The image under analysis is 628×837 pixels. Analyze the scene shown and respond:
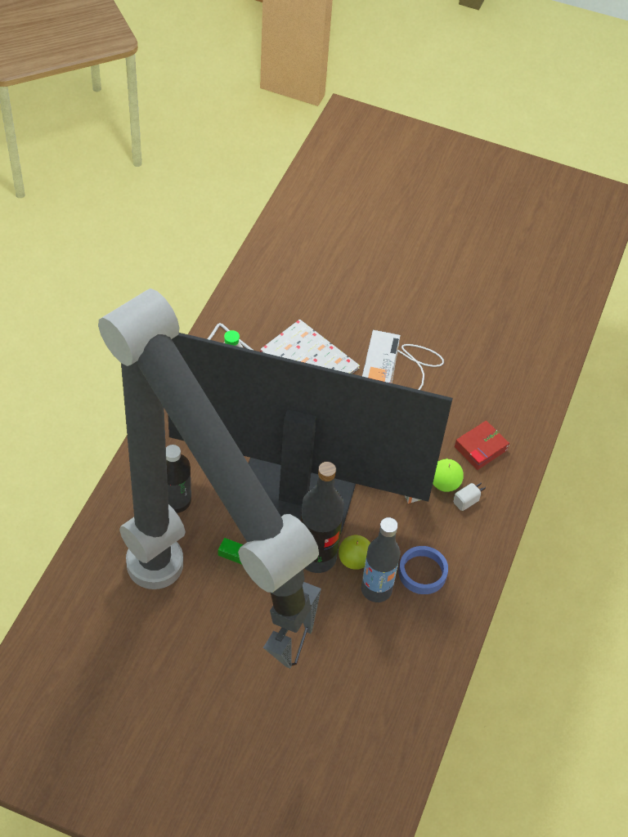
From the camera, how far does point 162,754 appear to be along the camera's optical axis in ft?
7.646

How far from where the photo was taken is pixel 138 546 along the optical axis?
2411 millimetres

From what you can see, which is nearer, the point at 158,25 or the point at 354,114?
the point at 354,114

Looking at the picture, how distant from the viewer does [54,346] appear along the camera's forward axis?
12.327ft

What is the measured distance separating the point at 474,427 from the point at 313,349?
39.1cm

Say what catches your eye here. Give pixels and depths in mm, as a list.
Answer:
- bottle [178,479]: 2529 mm

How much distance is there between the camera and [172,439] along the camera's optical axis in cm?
272.5

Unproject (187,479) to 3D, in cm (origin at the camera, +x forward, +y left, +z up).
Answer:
(255.3, 24.1, -11.6)

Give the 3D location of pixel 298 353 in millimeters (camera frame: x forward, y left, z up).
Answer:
(2864, 34, 139)

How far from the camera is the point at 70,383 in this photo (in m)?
3.684

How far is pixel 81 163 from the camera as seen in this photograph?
419.7 cm

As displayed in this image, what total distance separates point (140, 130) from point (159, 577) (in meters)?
2.197

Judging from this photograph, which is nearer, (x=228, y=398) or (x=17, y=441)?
(x=228, y=398)

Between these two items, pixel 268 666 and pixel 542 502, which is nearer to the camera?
pixel 268 666

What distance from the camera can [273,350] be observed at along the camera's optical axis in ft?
9.400

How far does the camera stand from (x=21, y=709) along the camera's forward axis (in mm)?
2364

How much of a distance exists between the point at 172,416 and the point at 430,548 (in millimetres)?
795

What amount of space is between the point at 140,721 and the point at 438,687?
54.1cm
